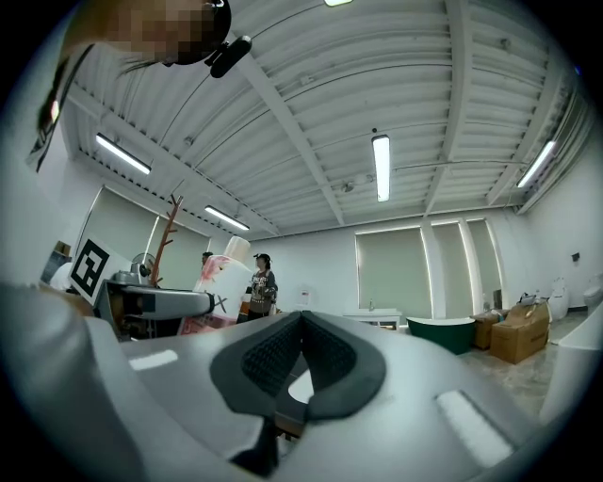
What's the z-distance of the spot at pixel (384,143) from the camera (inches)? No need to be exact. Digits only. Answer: 47
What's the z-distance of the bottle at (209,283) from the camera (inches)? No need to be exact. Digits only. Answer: 6
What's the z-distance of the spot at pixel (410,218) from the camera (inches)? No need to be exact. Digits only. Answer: 112
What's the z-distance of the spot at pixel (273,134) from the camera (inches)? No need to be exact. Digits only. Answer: 60
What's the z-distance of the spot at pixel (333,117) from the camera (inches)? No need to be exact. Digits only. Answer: 51
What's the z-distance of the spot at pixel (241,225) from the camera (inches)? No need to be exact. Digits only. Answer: 128
